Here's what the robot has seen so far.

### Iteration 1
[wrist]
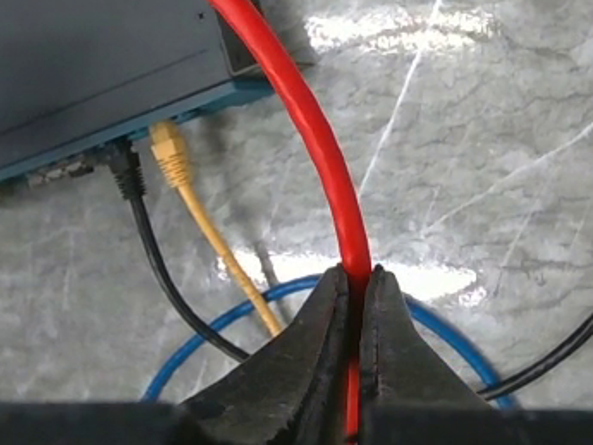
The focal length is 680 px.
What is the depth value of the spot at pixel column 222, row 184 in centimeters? 35.7 cm
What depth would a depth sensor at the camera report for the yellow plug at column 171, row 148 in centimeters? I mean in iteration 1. 33.0 cm
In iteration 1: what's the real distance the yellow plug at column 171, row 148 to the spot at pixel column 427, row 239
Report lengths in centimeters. 12.8 cm

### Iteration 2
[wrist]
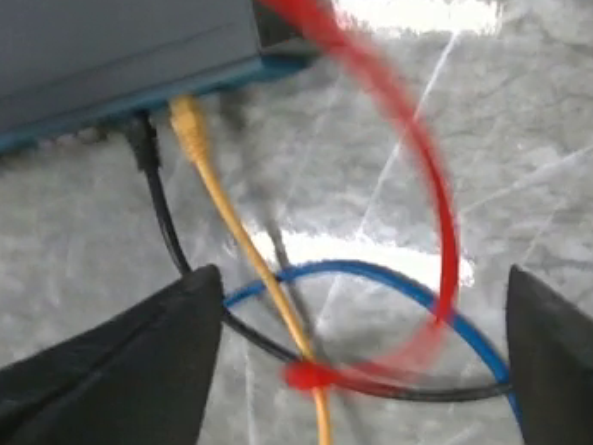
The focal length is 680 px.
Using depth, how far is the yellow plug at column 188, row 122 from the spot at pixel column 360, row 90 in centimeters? 8.1 cm
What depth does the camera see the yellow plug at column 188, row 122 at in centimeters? 32.2 cm
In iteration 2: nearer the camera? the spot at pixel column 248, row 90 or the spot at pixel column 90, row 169 the spot at pixel column 248, row 90
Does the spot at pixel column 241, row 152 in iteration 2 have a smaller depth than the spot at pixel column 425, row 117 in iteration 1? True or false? false

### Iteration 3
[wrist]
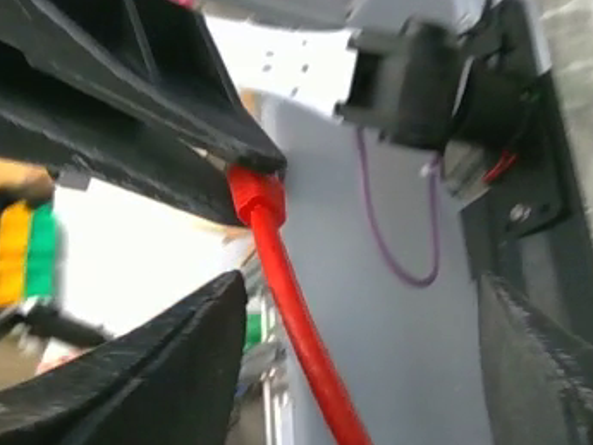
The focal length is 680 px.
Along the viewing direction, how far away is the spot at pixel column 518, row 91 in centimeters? 49.3 cm
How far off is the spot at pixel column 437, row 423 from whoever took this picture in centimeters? 58.3 cm

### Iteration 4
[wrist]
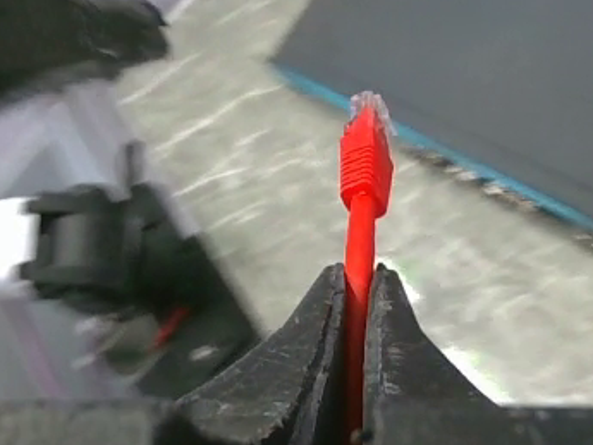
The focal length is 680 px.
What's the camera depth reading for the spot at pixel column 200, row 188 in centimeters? 63.7 cm

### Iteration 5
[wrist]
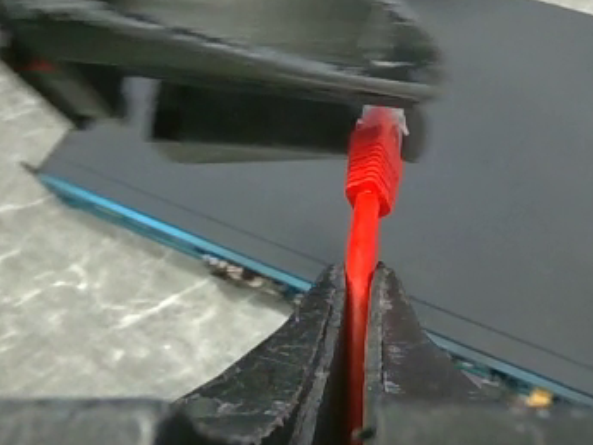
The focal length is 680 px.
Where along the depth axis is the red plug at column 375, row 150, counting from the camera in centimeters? 16.0 cm
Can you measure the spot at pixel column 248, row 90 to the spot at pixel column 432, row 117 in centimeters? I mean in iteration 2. 9.5 cm
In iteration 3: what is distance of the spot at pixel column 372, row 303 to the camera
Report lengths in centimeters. 70.6 cm
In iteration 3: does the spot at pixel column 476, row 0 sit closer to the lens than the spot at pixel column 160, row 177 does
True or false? false
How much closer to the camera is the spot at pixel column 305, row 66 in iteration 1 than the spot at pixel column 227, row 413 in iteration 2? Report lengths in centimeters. 5.7 cm
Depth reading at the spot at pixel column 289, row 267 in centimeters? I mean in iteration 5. 44.7 cm
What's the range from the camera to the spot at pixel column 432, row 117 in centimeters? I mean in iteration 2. 29.9 cm
